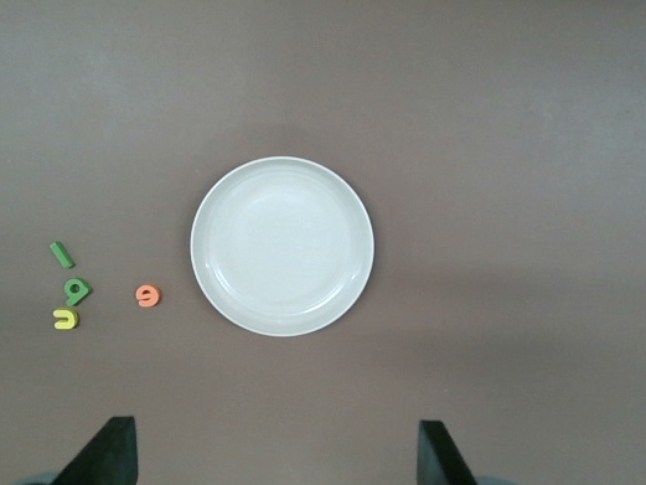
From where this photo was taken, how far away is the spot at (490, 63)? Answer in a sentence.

The spot at (490, 63) appears at a camera distance of 52.0 centimetres.

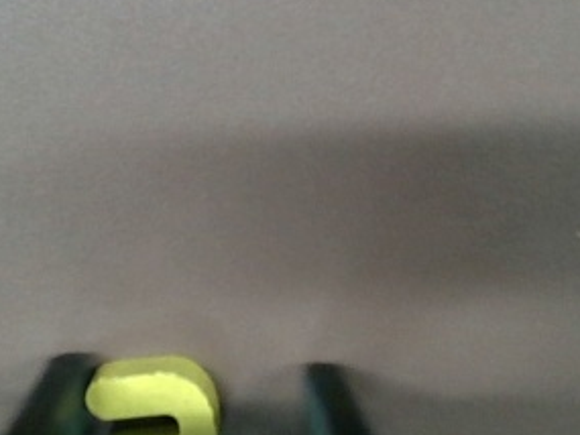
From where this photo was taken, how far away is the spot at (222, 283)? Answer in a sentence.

The spot at (222, 283) appears at a camera distance of 15.5 centimetres.

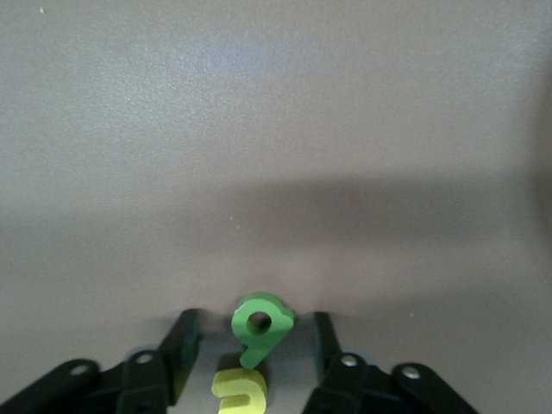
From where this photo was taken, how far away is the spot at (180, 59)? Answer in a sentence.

The spot at (180, 59) appears at a camera distance of 13.6 centimetres.

